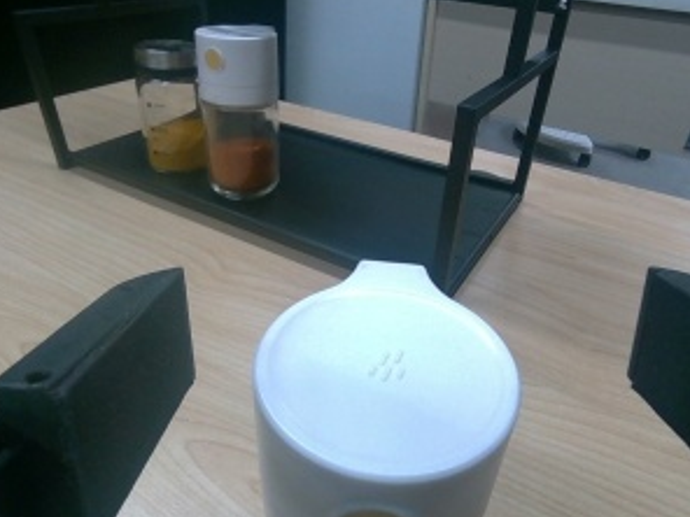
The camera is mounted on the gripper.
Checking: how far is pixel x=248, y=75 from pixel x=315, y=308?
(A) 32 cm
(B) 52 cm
A
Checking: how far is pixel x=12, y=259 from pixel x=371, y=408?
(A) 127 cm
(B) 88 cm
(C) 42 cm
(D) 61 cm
C
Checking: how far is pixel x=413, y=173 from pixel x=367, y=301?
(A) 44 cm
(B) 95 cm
A
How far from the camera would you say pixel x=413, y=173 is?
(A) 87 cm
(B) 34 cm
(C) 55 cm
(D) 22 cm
C
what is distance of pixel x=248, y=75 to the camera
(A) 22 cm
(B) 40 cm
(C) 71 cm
B
